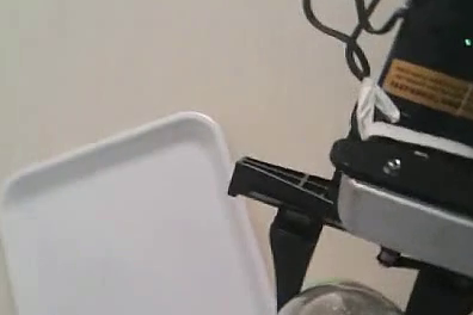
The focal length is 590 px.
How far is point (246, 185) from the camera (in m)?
0.30
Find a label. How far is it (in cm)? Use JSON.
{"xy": [411, 82], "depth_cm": 26.0}
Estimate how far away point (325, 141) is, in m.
0.43
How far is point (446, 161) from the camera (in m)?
0.23
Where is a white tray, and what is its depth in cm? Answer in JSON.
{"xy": [127, 239], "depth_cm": 45.7}
